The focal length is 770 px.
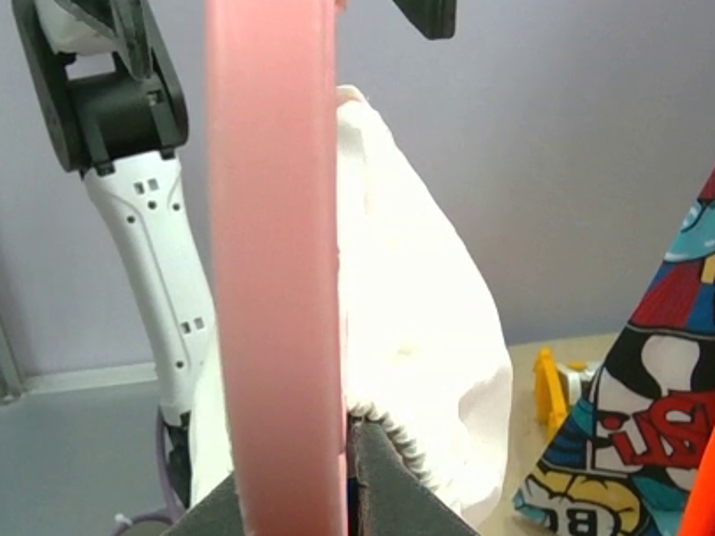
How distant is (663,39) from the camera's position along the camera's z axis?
0.808 m

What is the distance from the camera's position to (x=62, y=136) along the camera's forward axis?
0.519 metres

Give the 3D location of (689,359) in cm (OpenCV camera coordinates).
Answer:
(21.3, 5.9, 49.3)

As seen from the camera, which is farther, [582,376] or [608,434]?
[582,376]

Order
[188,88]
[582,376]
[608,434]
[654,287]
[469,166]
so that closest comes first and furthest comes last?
[654,287], [608,434], [582,376], [188,88], [469,166]

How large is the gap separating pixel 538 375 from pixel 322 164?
729 mm

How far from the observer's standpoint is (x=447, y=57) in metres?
0.781

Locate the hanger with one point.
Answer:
[276,255]

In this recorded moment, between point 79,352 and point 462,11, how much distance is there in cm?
55.5

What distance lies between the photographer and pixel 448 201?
852mm

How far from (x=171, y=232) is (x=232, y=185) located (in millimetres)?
502

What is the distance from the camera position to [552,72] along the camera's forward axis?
80.5 centimetres

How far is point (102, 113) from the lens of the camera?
523mm

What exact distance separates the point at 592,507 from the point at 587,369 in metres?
0.148

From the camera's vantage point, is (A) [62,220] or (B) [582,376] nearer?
(B) [582,376]

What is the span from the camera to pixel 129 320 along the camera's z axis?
0.859 m

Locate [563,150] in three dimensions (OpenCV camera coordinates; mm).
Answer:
(221, -125, 846)

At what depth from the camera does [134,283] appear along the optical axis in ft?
1.790
